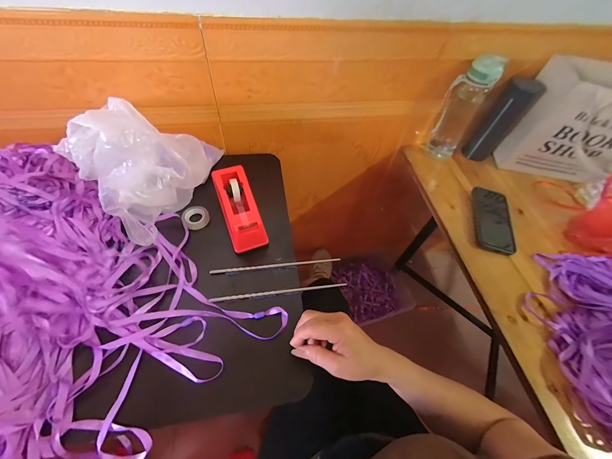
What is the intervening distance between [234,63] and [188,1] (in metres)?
0.108

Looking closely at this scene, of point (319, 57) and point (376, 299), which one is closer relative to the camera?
point (319, 57)

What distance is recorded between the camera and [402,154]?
2.378 ft

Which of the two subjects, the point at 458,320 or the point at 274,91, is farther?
the point at 458,320

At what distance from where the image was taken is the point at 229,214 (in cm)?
45.1

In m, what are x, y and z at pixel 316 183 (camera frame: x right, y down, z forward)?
(0.029, -0.130, 0.737)

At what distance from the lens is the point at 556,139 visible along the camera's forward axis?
23.63 inches

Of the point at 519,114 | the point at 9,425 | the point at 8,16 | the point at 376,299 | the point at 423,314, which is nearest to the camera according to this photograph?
the point at 9,425

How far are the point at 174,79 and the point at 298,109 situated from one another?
24.6 centimetres

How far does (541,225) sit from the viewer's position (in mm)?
598

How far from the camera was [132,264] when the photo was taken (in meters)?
0.439

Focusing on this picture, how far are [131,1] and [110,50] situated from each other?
91 millimetres

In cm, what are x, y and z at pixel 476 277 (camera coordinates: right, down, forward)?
(33.2, 9.4, 50.8)

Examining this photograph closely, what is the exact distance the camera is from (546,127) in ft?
1.974

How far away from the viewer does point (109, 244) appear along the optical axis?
454 millimetres

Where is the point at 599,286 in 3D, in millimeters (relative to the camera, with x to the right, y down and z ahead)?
(537, 104, 479)

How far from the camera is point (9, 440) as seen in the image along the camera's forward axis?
0.296 metres

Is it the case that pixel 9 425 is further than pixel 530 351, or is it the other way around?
pixel 530 351

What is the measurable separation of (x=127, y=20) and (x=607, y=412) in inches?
36.24

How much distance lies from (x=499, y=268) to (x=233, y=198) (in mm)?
533

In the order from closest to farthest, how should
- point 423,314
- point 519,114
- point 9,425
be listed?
1. point 9,425
2. point 519,114
3. point 423,314

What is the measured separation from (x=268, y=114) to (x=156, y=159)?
0.287 m

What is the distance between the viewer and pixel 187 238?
1.549 feet
